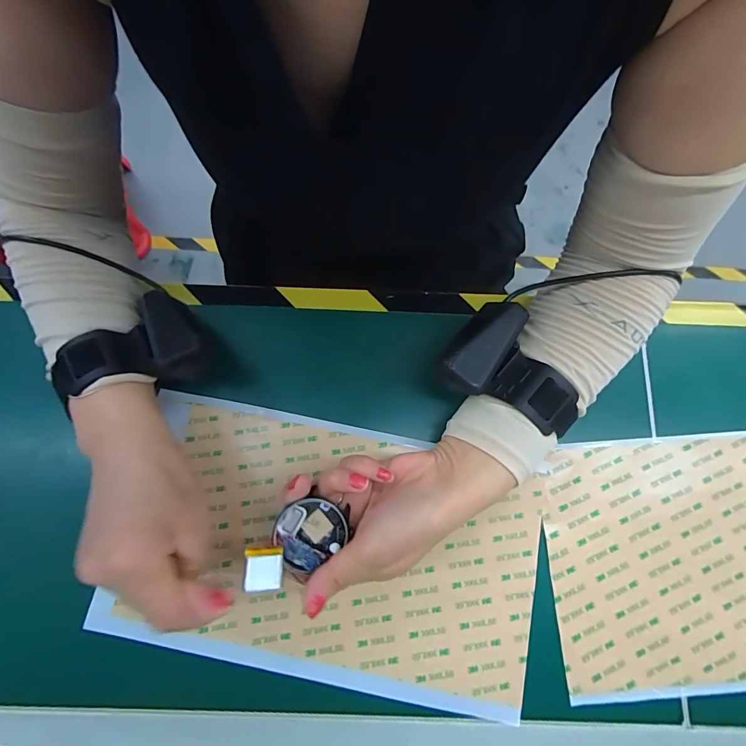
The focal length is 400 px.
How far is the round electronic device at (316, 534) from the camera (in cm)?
24.6
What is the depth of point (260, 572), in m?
0.225
